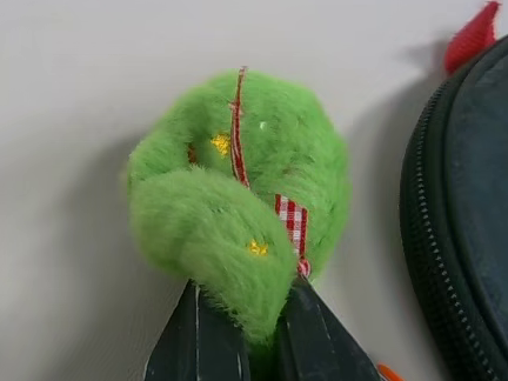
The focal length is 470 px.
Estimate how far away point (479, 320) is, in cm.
11.1
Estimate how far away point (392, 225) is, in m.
0.137
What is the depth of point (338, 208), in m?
0.105
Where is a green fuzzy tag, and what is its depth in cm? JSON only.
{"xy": [238, 196], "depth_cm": 8.3}
